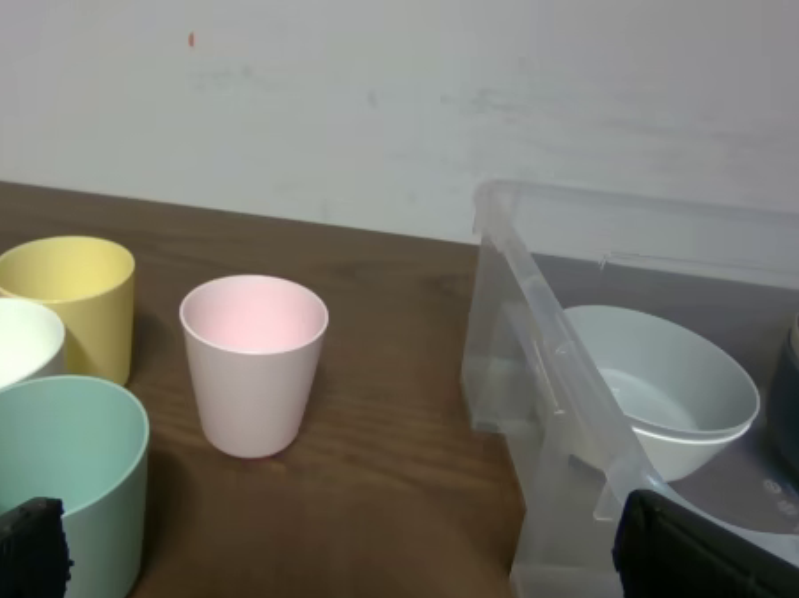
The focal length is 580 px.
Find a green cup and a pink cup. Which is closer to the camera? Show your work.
Green cup: at (48, 440), depth ≈ 25.4 cm
Pink cup: at (253, 316), depth ≈ 34.2 cm
Compare the depths: 25.4 < 34.2
Closer: green cup
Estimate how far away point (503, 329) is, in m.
0.32
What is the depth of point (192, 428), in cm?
34.6
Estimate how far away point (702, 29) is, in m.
0.48
